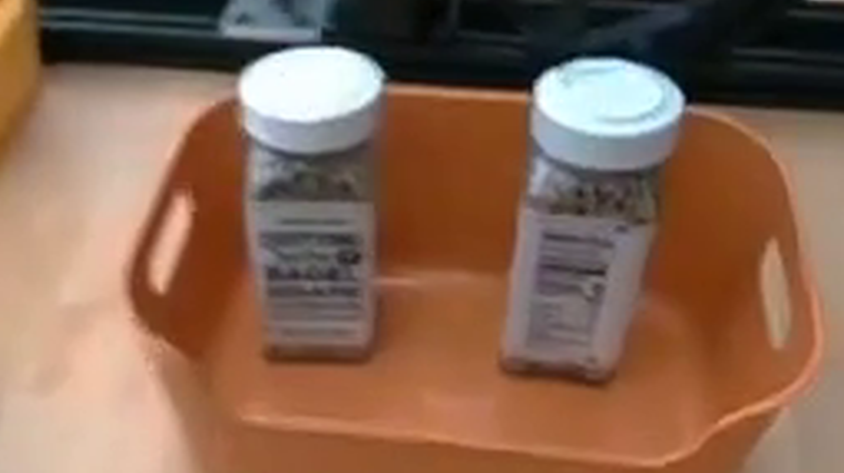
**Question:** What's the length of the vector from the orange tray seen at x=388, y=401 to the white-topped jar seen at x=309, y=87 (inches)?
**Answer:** Around 4.6 in.

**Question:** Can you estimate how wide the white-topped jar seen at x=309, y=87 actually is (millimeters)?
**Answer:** Around 42 mm, I'd say.

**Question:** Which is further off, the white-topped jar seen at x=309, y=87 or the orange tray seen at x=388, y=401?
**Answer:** I think the orange tray.

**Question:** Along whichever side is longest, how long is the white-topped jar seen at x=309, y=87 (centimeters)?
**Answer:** Somewhere around 10.8 cm.

